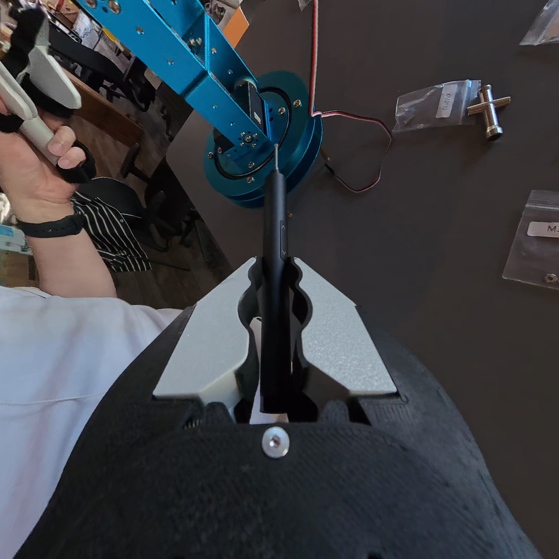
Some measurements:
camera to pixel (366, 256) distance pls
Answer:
~21.8 centimeters
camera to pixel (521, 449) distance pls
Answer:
~14.7 centimeters
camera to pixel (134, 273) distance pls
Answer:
~237.6 centimeters
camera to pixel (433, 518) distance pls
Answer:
~4.0 centimeters
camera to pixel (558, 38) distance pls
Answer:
~17.2 centimeters
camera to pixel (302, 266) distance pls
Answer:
~12.2 centimeters
